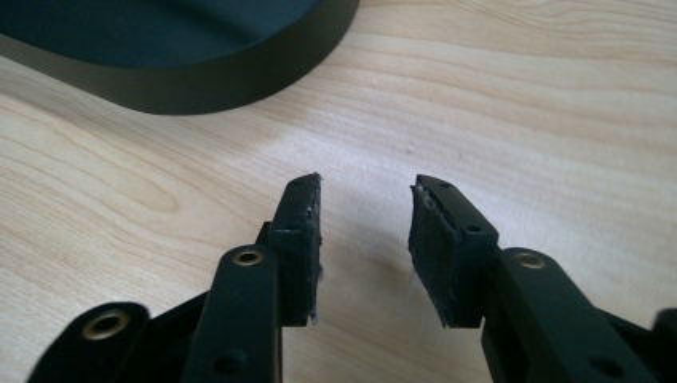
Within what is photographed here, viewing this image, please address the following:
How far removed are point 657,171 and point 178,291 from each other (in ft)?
0.605

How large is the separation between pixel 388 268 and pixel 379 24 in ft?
0.361

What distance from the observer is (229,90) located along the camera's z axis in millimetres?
131

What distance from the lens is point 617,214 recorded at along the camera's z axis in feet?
0.419

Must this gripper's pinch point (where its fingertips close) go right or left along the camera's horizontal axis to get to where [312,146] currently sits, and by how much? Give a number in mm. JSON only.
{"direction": "left", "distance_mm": 19}

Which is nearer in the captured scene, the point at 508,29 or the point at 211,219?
the point at 211,219

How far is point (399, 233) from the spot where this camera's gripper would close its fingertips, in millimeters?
21

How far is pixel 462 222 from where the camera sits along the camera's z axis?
74 mm

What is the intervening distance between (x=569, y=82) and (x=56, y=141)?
0.707 ft

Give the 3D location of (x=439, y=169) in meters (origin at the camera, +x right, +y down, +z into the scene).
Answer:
(0.039, -0.008, 0.134)

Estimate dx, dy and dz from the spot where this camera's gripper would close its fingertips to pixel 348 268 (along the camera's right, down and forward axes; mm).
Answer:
(-5, 21, 9)

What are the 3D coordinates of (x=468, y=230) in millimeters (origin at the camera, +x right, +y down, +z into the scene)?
(27, 8, 72)

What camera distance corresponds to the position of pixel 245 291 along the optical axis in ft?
0.202

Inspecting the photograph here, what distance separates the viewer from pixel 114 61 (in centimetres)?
15.2

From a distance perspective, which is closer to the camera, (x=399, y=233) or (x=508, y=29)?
(x=399, y=233)

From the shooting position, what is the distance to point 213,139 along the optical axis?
0.456ft

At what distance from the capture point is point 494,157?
0.136 metres

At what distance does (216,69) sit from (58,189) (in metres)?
0.079

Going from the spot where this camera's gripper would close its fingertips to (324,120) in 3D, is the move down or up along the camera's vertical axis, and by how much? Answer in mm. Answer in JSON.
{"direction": "up", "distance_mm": 35}

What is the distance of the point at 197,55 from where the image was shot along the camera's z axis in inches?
5.98

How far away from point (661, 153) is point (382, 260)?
0.393 feet

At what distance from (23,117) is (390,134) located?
15.3cm

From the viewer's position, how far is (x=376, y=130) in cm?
14.0

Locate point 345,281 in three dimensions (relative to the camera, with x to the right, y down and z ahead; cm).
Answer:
(0.3, 3.1, 12.0)
